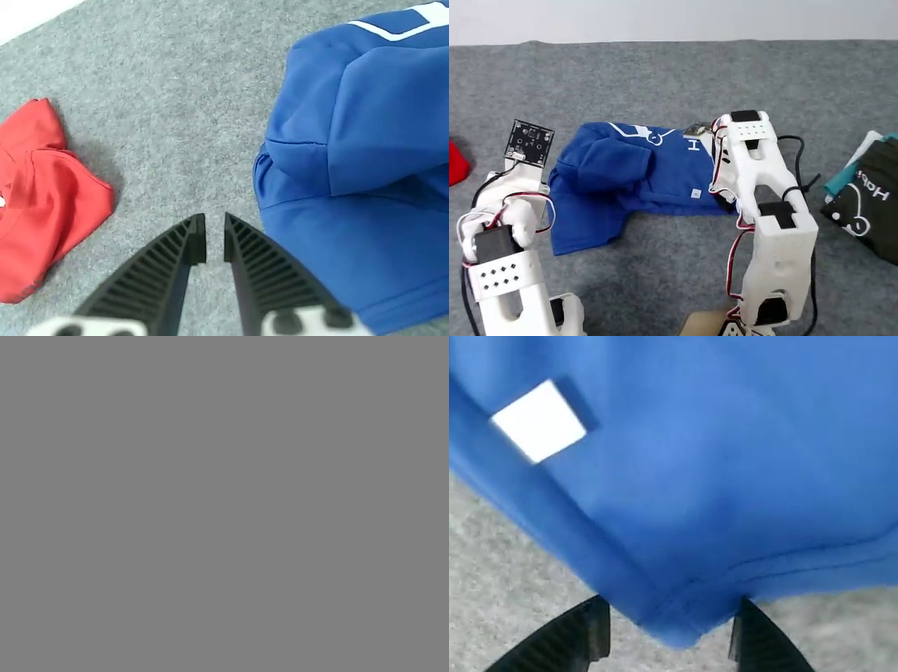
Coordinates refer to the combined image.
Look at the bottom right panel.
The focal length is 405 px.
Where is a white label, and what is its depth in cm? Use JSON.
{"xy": [538, 421], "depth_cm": 10.4}
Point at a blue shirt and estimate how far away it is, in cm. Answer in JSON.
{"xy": [699, 459], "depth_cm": 10.2}
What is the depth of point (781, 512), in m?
0.106
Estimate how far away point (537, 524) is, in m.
0.120
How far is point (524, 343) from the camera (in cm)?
9.2
